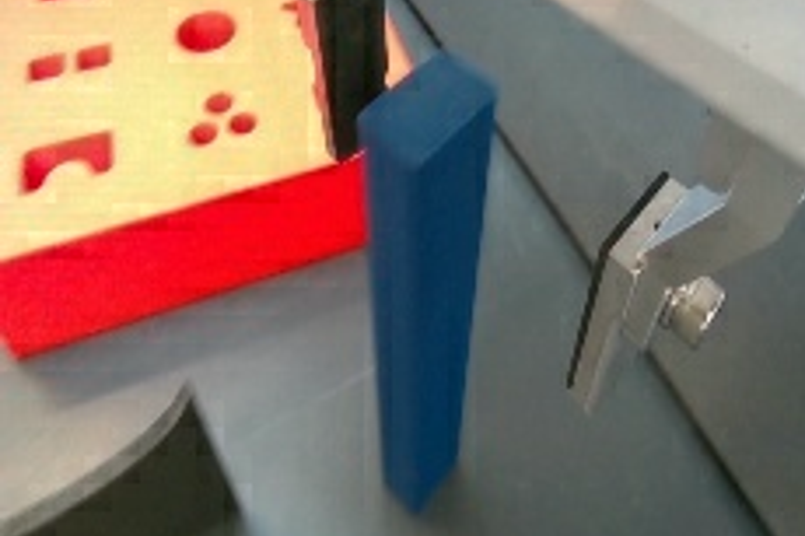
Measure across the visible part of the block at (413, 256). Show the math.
Real size ≈ 14.7 cm
Opposite edges: (390, 490), (433, 61)
Size in pixels = √((433 − 390)² + (490 − 61)²) = 431 px
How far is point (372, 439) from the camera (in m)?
0.263
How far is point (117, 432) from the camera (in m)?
0.259
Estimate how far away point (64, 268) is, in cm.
25.3
